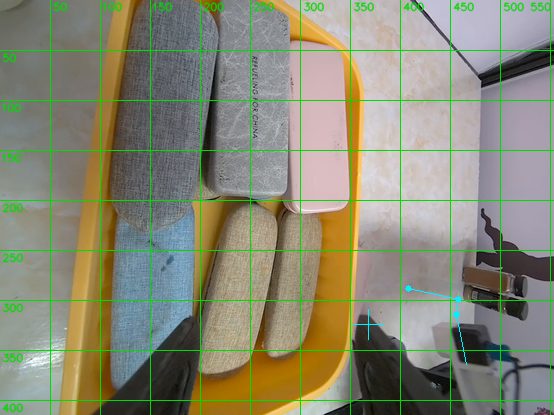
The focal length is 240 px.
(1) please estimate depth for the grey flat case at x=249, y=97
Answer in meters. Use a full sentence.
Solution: The range from the camera to the grey flat case at x=249, y=97 is 0.194 metres.
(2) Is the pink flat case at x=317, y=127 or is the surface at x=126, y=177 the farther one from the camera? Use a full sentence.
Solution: Between the pink flat case at x=317, y=127 and the surface at x=126, y=177, the greater distance from the camera belongs to the pink flat case at x=317, y=127.
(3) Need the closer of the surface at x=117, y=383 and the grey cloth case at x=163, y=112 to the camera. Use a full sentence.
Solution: Of the surface at x=117, y=383 and the grey cloth case at x=163, y=112, nearest the camera position is the grey cloth case at x=163, y=112.
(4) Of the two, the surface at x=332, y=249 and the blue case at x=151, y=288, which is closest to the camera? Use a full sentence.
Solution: Of the surface at x=332, y=249 and the blue case at x=151, y=288, nearest the camera position is the blue case at x=151, y=288.
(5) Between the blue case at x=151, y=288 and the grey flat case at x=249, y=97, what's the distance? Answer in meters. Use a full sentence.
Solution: As the crow flies, the blue case at x=151, y=288 to the grey flat case at x=249, y=97 is 0.164 metres.
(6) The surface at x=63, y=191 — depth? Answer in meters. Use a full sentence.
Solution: Relative to the camera, the surface at x=63, y=191 sits at a depth of 0.183 metres.
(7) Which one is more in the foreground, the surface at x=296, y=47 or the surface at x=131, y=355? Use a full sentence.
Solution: Comparing how far the surface at x=296, y=47 and the surface at x=131, y=355 are from the camera, the nearer is the surface at x=131, y=355.
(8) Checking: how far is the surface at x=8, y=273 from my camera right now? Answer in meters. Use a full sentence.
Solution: In this image, the depth of the surface at x=8, y=273 is roughly 0.167 metres.
